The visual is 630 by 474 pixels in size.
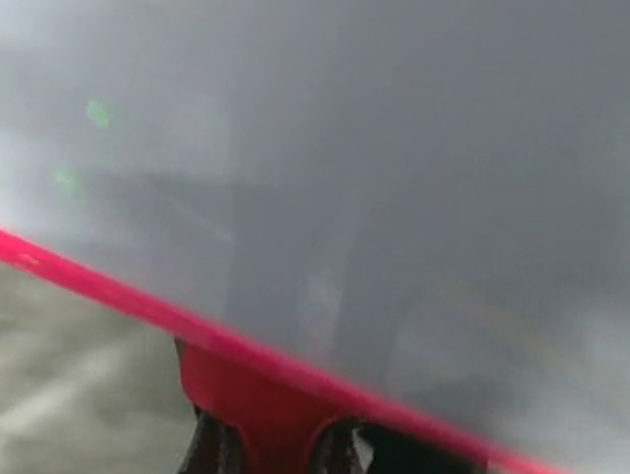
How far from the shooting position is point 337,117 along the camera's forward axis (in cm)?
13.2

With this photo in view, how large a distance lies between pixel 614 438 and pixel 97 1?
0.141 m

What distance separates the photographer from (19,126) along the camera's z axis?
0.400 feet

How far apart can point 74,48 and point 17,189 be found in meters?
0.024

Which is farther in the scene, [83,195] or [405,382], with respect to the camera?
[405,382]

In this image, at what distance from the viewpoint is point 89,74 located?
0.398 ft

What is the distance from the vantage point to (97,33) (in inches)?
4.69

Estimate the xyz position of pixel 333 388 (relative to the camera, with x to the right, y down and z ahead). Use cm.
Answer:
(0.3, 2.5, 13.1)

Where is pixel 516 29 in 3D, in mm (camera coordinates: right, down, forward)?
(32, -32, 131)

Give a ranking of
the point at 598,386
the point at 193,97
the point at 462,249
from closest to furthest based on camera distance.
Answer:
the point at 193,97 < the point at 462,249 < the point at 598,386

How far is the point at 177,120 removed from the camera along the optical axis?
0.416ft

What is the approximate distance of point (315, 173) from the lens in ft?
0.444

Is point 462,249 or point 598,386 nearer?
point 462,249

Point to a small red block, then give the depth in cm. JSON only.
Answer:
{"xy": [257, 401], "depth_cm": 12.8}

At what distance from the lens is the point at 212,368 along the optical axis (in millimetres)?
127

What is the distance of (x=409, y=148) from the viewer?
13.7cm

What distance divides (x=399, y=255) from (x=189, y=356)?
4.2 cm

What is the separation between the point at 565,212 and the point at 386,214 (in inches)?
1.33
